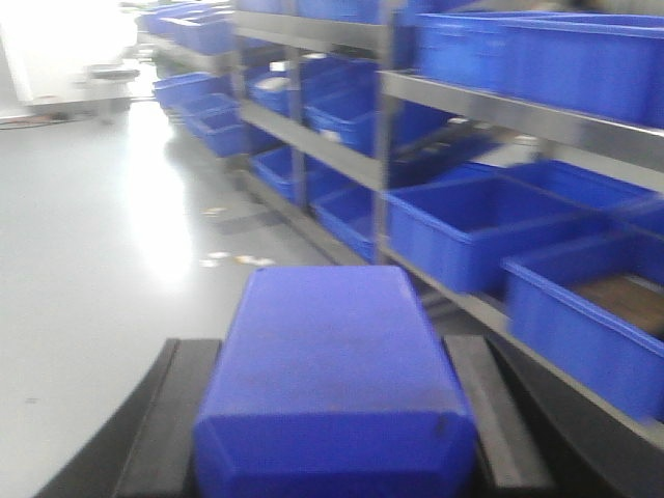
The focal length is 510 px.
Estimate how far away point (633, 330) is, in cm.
92.9
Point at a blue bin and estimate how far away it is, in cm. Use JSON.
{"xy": [335, 398], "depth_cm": 8.6}
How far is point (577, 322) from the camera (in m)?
1.03
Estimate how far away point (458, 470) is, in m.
0.08
